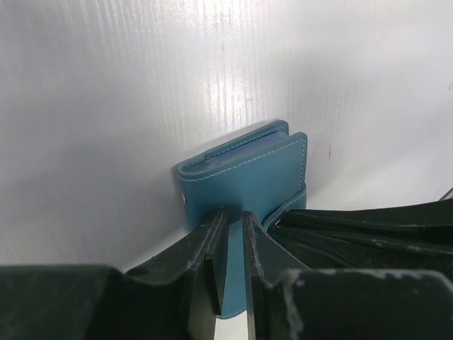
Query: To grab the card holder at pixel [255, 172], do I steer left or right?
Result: right
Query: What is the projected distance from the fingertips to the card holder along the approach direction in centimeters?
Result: 1.9
